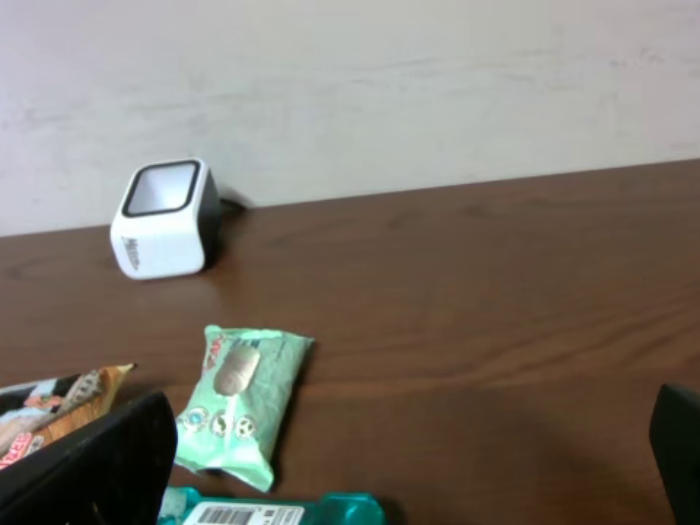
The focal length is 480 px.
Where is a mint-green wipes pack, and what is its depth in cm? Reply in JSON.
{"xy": [228, 422], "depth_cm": 27.5}
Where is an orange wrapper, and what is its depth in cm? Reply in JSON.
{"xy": [5, 422], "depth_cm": 25.8}
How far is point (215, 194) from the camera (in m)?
0.55
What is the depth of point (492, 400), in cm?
30.8
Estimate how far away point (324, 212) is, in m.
0.58
